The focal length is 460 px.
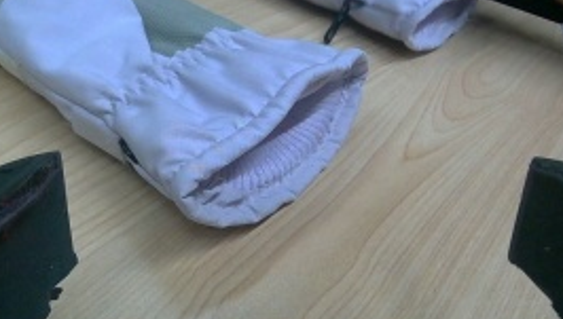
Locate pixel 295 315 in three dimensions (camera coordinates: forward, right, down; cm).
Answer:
(14.0, 0.4, 4.7)

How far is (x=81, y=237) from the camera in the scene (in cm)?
14.8

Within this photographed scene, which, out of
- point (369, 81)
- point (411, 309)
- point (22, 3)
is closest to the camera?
point (411, 309)

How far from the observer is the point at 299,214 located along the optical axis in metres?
0.173

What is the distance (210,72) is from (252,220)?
57mm

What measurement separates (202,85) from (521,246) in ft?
0.372

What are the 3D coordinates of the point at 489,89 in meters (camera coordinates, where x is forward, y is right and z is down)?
(0.269, 0.117, -0.040)

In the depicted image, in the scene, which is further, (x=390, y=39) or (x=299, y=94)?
(x=390, y=39)

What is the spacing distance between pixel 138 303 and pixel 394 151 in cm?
13.0

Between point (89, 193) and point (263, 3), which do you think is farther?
point (263, 3)

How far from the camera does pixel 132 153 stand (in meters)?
0.153

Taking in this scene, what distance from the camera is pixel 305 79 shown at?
0.162 m

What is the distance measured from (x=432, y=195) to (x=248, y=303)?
3.67 inches

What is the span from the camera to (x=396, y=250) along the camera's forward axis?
0.548 feet

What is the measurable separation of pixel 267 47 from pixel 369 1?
0.132 meters

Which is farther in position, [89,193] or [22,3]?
[22,3]

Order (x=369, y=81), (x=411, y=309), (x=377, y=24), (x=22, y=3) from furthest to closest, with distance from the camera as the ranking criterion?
(x=377, y=24)
(x=369, y=81)
(x=22, y=3)
(x=411, y=309)

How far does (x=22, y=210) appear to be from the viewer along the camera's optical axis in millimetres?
70

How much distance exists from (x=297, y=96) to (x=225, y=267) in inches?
2.48

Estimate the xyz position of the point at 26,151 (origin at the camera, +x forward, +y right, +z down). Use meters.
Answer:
(0.173, -0.100, -0.003)

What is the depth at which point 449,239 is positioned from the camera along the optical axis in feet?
0.576

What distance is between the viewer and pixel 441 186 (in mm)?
198

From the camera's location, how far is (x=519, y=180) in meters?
0.210
